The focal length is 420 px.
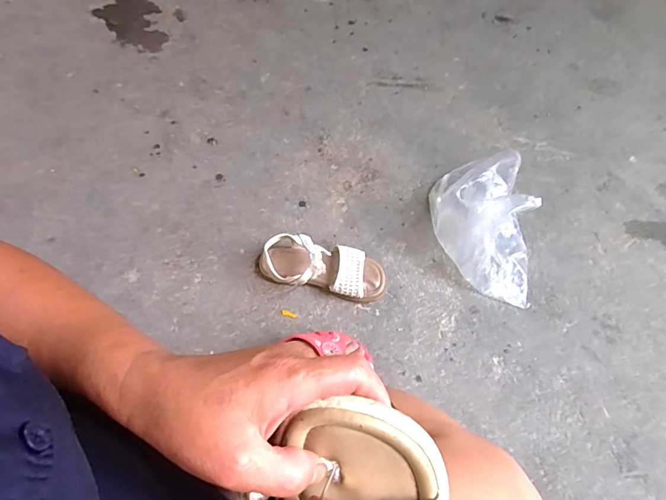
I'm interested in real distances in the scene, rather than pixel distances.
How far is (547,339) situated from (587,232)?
0.271 m

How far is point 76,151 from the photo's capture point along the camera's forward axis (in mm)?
935

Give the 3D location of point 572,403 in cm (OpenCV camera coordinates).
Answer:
(40.0, 25.7, 69.9)

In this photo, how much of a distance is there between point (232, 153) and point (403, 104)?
0.432 metres

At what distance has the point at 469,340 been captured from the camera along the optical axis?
74.0cm

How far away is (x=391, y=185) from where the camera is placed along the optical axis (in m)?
0.900

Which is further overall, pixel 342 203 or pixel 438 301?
pixel 342 203

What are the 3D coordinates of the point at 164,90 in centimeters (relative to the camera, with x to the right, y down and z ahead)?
(-41.1, -38.8, 101.8)

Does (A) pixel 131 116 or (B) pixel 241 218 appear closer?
(B) pixel 241 218

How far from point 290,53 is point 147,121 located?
1.337ft

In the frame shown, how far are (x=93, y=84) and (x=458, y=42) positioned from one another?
95.0 centimetres

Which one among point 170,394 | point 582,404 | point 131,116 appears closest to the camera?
point 170,394

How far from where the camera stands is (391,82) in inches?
41.75

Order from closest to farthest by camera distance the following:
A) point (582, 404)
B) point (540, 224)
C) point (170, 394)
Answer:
point (170, 394)
point (582, 404)
point (540, 224)

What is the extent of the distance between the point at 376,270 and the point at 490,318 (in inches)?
8.81

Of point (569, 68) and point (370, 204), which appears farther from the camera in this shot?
point (569, 68)

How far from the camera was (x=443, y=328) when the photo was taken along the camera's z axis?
2.459 ft

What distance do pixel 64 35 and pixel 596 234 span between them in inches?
53.78

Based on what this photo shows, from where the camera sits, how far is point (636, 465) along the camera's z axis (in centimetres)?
65.5

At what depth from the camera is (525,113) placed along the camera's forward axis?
1.029 m

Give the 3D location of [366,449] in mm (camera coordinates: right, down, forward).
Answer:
(17, 101, 211)

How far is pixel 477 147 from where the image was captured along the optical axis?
961 mm

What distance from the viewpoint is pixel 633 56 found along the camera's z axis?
1.146 m
